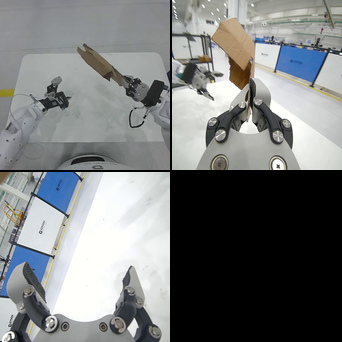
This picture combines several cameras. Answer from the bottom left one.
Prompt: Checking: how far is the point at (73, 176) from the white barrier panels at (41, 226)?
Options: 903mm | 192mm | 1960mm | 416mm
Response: 1960mm

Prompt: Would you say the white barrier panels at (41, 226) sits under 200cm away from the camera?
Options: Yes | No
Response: No

